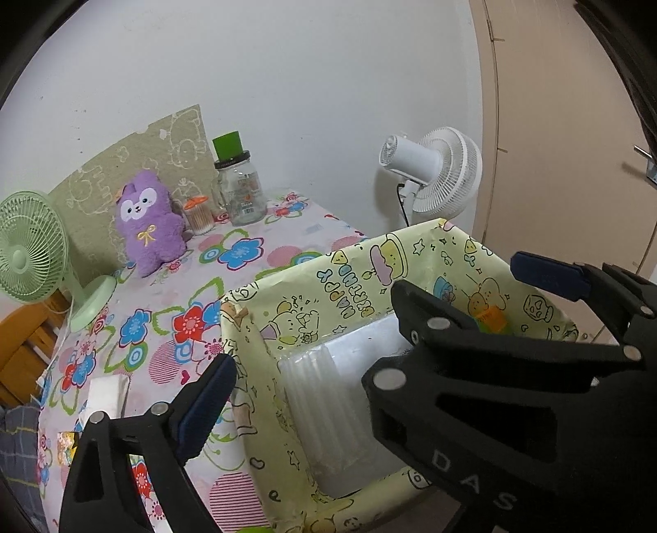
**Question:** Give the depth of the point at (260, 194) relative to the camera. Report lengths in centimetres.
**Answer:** ~47.3 cm

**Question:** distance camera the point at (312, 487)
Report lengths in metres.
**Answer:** ~0.113 m

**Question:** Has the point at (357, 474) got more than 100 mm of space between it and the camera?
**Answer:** Yes

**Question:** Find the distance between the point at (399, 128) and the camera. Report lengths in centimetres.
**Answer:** ~68.2 cm

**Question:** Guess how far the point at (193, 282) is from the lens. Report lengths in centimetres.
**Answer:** ~36.5 cm

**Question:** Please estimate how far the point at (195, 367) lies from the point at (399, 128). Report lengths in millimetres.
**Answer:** ~832 mm

